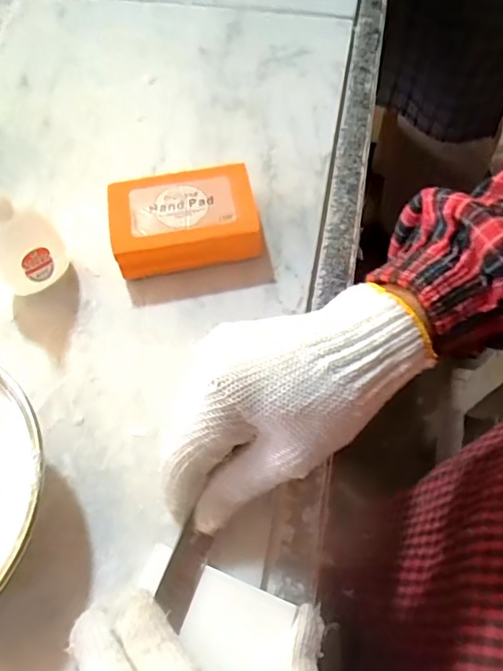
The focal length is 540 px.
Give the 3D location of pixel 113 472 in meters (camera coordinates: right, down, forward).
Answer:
(-0.076, 0.075, 0.293)

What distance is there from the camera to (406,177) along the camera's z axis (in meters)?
1.240

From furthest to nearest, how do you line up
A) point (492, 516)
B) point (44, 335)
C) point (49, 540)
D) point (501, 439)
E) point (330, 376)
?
1. point (501, 439)
2. point (492, 516)
3. point (44, 335)
4. point (49, 540)
5. point (330, 376)

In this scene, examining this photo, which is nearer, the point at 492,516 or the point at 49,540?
the point at 49,540

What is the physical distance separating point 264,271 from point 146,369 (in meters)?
0.100

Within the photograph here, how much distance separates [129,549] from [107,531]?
0.65 inches

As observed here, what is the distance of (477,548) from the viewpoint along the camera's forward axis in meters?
0.373

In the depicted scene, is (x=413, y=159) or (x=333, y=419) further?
(x=413, y=159)

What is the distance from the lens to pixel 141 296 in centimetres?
34.5

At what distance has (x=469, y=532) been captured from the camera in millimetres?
390

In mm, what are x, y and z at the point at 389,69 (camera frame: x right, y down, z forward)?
(228, -440, 884)

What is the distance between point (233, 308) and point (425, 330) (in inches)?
5.29

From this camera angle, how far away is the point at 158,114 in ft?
1.407

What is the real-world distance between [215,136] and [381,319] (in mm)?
239

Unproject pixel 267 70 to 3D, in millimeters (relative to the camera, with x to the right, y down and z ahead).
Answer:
(13, -220, 445)

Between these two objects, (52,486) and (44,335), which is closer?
(52,486)

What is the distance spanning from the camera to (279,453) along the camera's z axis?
0.790ft

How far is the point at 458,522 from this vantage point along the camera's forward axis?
41.4 centimetres

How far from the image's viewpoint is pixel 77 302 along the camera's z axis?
0.348 metres

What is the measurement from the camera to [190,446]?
9.42 inches

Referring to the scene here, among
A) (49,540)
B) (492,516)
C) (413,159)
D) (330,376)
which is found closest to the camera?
(330,376)

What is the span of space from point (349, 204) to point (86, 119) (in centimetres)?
21.7
